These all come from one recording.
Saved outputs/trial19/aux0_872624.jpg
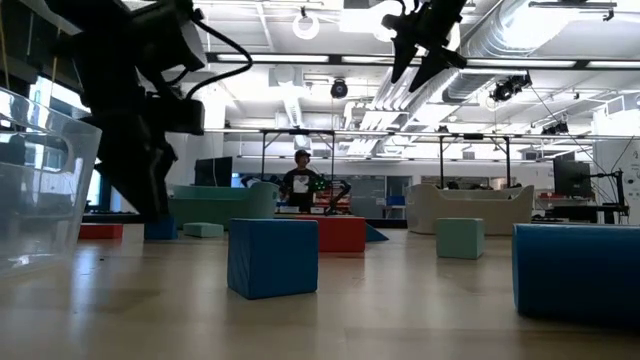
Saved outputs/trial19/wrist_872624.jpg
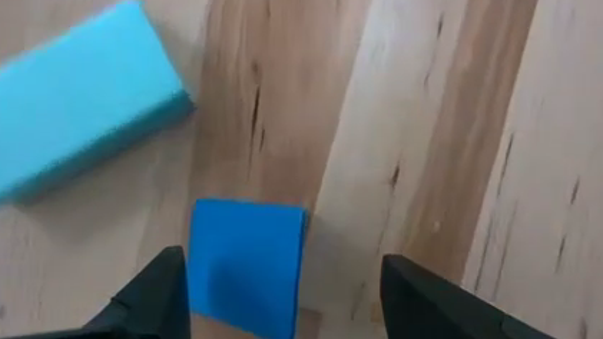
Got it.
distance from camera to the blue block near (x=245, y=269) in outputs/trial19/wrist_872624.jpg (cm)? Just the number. 10.8
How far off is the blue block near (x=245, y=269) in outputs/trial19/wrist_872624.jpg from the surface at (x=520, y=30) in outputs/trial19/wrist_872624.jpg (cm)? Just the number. 10.1
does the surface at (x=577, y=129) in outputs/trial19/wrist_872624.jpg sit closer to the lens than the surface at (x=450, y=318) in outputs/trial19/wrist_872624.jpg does No.
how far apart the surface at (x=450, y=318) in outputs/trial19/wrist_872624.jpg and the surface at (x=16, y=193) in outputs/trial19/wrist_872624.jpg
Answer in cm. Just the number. 10.8
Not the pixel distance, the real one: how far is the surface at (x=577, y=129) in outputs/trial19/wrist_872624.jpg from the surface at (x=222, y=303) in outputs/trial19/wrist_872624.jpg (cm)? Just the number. 10.8
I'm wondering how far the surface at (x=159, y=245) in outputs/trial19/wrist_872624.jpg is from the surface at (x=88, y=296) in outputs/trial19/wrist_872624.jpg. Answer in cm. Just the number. 2.5
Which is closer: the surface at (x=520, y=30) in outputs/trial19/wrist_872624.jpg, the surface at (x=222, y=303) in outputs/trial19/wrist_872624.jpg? surface at (x=222, y=303) in outputs/trial19/wrist_872624.jpg
